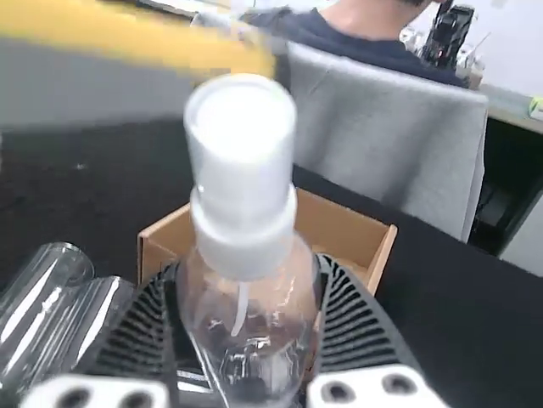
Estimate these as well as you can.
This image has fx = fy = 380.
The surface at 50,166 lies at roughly 0.421 m from the camera.
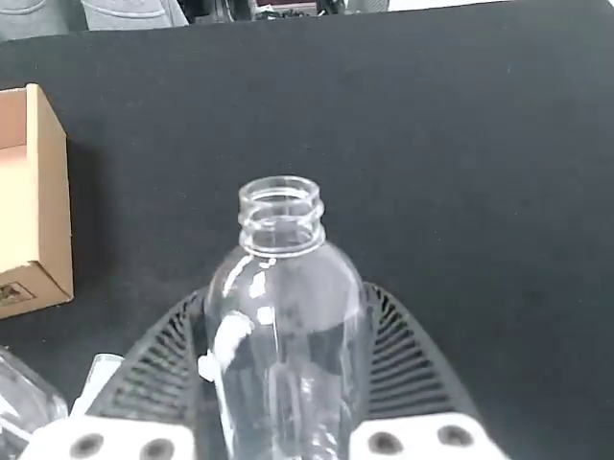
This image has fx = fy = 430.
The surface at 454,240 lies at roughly 0.293 m from the camera.
